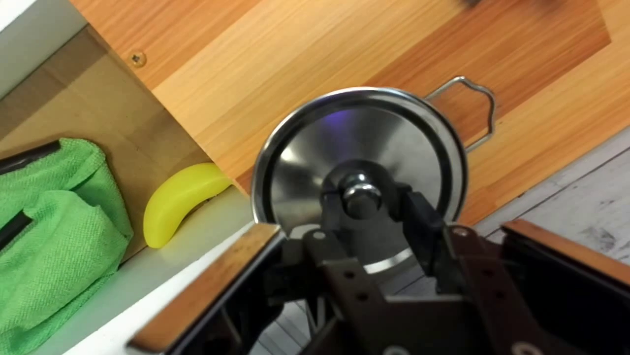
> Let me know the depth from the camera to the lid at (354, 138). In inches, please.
About 6.5 in
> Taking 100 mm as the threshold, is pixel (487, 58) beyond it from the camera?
Yes
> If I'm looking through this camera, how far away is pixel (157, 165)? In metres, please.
About 0.290 m
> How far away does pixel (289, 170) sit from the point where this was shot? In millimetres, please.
About 170 mm
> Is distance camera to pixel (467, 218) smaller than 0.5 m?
Yes
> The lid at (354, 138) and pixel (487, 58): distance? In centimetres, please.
About 8.3 cm
